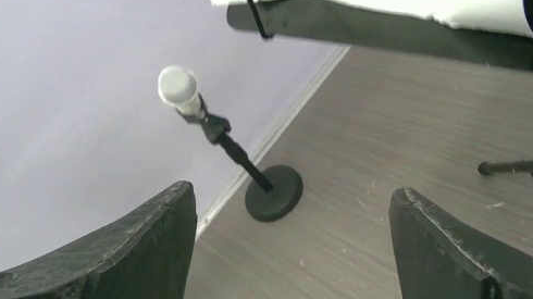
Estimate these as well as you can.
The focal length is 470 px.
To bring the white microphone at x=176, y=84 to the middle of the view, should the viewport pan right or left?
left
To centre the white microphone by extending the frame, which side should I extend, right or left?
left
